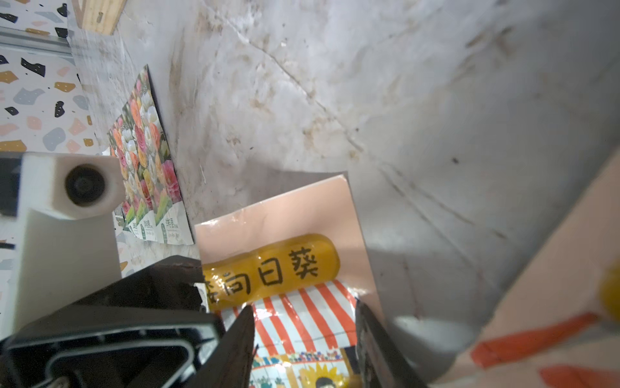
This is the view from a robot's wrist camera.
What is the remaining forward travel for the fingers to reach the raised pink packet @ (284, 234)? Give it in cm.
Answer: 1.7cm.
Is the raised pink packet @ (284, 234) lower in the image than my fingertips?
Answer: No.
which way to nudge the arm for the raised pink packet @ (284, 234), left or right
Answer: Left.
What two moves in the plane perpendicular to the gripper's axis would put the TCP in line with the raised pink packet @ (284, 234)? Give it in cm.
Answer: 1.0cm left, then 2.8cm up.
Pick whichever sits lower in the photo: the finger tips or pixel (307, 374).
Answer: Pixel (307, 374).
